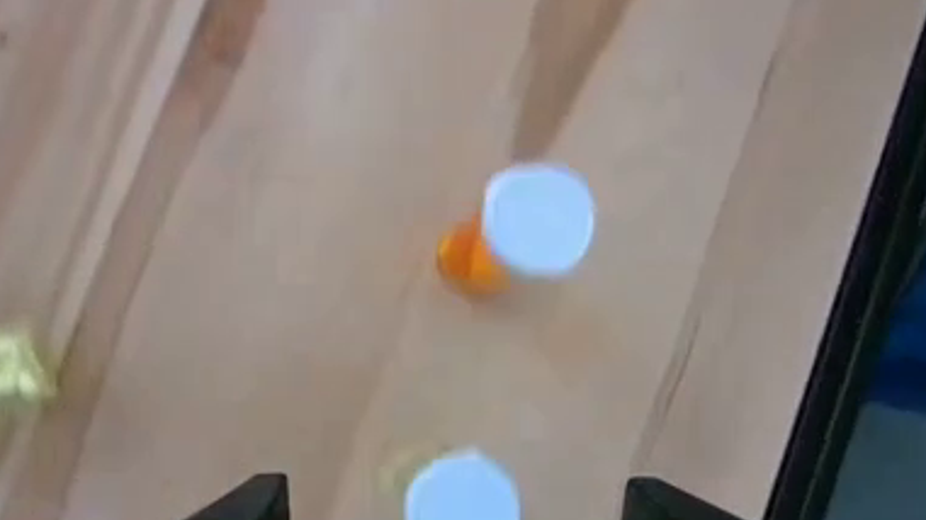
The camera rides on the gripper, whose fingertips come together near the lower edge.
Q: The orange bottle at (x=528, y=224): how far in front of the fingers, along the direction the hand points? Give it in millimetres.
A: Projected onto the approach axis, the distance from the fingertips to the orange bottle at (x=528, y=224) comes to 92 mm.
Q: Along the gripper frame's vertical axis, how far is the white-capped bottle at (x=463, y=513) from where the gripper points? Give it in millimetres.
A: For the arm to point straight at the white-capped bottle at (x=463, y=513), its up/down shift in the gripper's own frame is 37 mm down.
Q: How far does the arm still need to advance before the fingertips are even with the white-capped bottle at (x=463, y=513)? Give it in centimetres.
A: The white-capped bottle at (x=463, y=513) lies ahead of the gripper tips, along the gripper axis, by 6.5 cm.
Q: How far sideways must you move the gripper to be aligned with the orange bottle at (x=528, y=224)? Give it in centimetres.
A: The left/right gap between the gripper fingers and the orange bottle at (x=528, y=224) measures 2.0 cm right.
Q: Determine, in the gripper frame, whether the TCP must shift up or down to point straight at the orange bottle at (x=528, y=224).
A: To aim directly at the orange bottle at (x=528, y=224), the end effector must shift, in its own frame, up.
